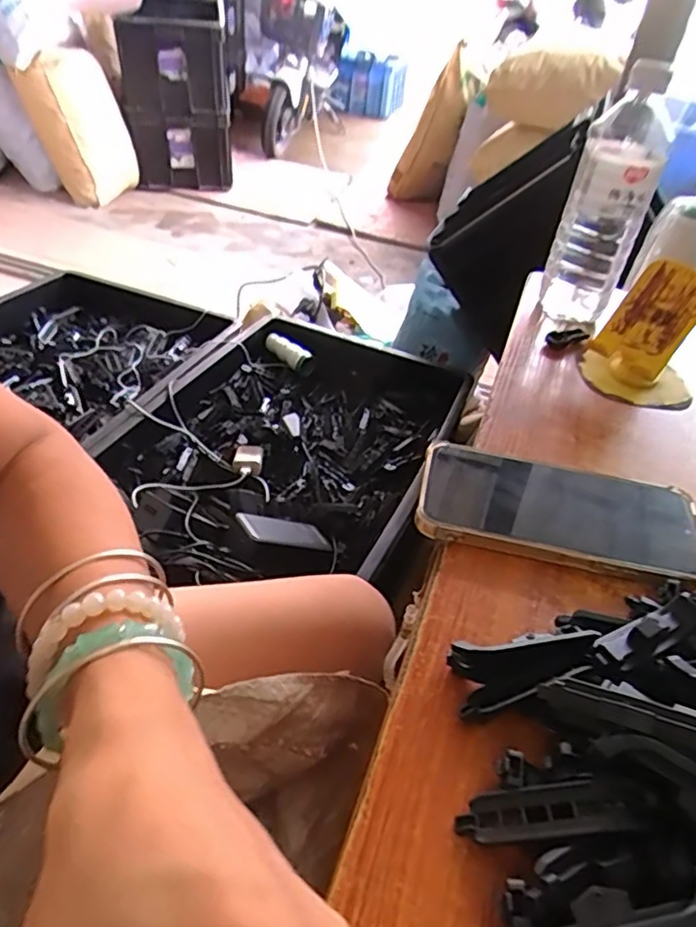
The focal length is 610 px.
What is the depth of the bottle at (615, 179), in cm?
56.1
